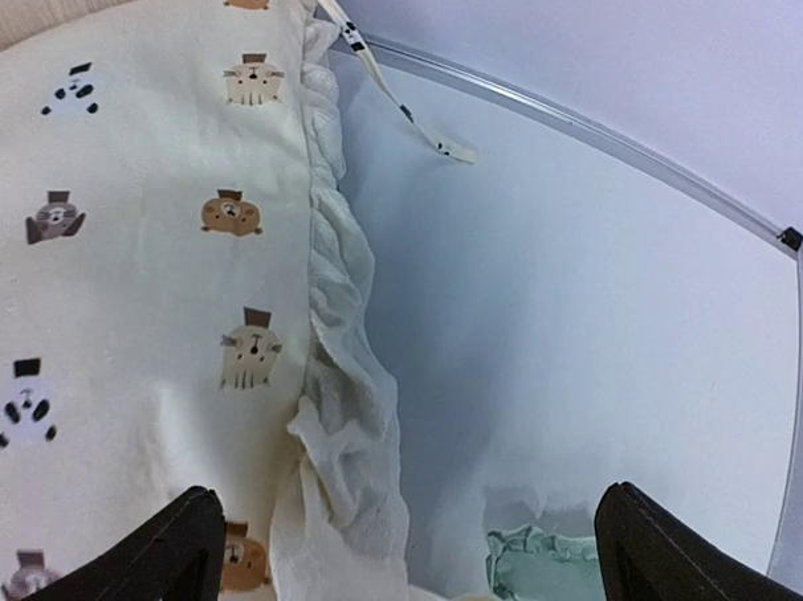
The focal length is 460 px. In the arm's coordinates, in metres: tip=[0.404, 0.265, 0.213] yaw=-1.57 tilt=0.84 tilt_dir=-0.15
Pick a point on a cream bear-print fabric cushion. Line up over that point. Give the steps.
Cream bear-print fabric cushion: at (187, 269)
Going straight down, the gripper lands at: (363, 474)
Error right in the image ≈ -0.079 m
Error up in the image ≈ 0.081 m
Image right, in the arm's axes = (cos(yaw), sin(yaw)) = (cos(-1.57), sin(-1.57)) = (0.001, -1.000)
Image up, in the arm's axes = (-sin(yaw), cos(yaw)) = (1.000, 0.001)
Move = error right × image right + error up × image up = -0.079 × (0.001, -1.000) + 0.081 × (1.000, 0.001) = (0.081, 0.079) m
Target = tip + move = (0.404, 0.265) + (0.081, 0.079) = (0.485, 0.344) m
Length of the move = √(0.081² + 0.079²) = 0.113 m
Already lined up (within 0.02 m)? 0.113 ≥ 0.02, so no
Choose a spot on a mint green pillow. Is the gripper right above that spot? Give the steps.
Mint green pillow: at (532, 564)
Going straight down, the gripper lands at: (363, 474)
Error right in the image ≈ 0.102 m
Error up in the image ≈ -0.063 m
Image right, in the arm's axes = (cos(yaw), sin(yaw)) = (cos(-1.57), sin(-1.57)) = (0.001, -1.000)
Image up, in the arm's axes = (-sin(yaw), cos(yaw)) = (1.000, 0.001)
Move = error right × image right + error up × image up = 0.102 × (0.001, -1.000) + (-0.063) × (1.000, 0.001) = (-0.063, -0.102) m
Target = tip + move = (0.404, 0.265) + (-0.063, -0.102) = (0.341, 0.163) m
Length of the move = √((-0.063)² + (-0.102)²) = 0.120 m
Lined up (within 0.02 m)? 0.120 ≥ 0.02, so no
